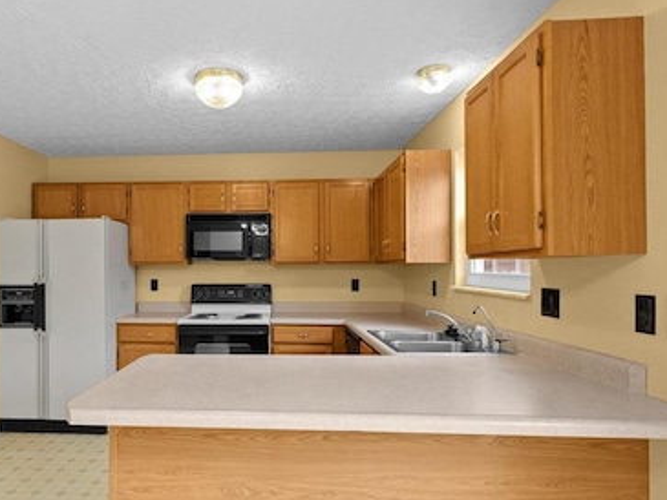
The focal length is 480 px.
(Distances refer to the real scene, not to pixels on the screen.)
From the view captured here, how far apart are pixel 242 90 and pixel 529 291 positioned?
1.83 meters

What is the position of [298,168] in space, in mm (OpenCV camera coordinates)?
(-367, -757, 4530)

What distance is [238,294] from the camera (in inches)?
174

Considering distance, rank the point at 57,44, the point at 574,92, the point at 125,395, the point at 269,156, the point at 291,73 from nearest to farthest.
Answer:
the point at 125,395, the point at 574,92, the point at 57,44, the point at 291,73, the point at 269,156

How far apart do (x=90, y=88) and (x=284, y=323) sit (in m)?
2.25

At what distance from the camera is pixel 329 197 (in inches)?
171

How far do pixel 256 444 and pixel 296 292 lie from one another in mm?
3112

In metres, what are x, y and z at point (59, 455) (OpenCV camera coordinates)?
(-1.90, 1.43, 3.01)

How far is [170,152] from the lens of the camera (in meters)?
4.27

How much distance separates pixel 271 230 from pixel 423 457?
117 inches

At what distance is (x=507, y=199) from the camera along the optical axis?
181 centimetres

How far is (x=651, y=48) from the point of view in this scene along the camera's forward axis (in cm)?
162

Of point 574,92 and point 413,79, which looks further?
point 413,79

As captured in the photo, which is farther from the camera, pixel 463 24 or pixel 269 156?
pixel 269 156

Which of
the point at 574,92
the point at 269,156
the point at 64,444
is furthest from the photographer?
the point at 269,156

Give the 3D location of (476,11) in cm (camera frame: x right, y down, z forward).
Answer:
(56, -99, 218)

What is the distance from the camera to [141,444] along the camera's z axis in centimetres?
142

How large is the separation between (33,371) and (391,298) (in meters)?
3.15

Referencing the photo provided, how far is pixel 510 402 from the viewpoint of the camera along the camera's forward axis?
147 centimetres

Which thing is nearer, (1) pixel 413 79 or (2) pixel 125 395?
(2) pixel 125 395

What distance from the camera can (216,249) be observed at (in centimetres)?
417

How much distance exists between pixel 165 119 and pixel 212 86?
39.5 inches

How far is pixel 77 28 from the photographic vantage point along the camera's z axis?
2.00m
